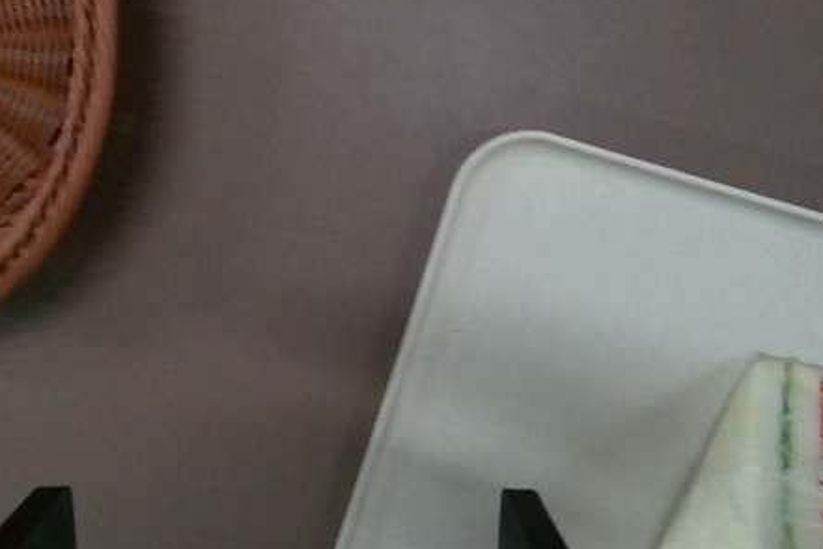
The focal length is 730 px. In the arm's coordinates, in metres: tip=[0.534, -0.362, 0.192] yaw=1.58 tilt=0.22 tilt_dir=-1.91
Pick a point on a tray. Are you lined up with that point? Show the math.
Tray: pixel (599, 295)
Going straight down, the gripper lands at: (399, 343)
Error right in the image ≈ 0.090 m
Error up in the image ≈ 0.023 m
Image right, in the arm's axes = (cos(yaw), sin(yaw)) = (cos(1.58), sin(1.58)) = (-0.009, 1.000)
Image up, in the arm's axes = (-sin(yaw), cos(yaw)) = (-1.000, -0.009)
Move = error right × image right + error up × image up = 0.090 × (-0.009, 1.000) + 0.023 × (-1.000, -0.009) = (-0.024, 0.090) m
New position = tip + move = (0.534, -0.362) + (-0.024, 0.090) = (0.510, -0.272) m
Distance to move = √((-0.024)² + 0.090²) = 0.093 m
Lined up (within 0.02 m)? 0.093 ≥ 0.02, so no
